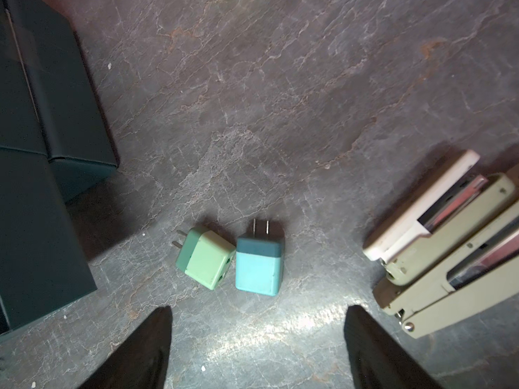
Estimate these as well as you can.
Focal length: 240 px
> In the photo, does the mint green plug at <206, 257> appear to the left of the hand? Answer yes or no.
Yes
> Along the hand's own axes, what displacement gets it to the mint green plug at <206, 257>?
4.7 centimetres left / 6.6 centimetres down / 10.9 centimetres forward
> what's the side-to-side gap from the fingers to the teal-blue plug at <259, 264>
0.3 centimetres right
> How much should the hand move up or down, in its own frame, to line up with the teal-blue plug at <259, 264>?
6.1 centimetres down
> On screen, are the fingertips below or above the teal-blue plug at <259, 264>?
Below
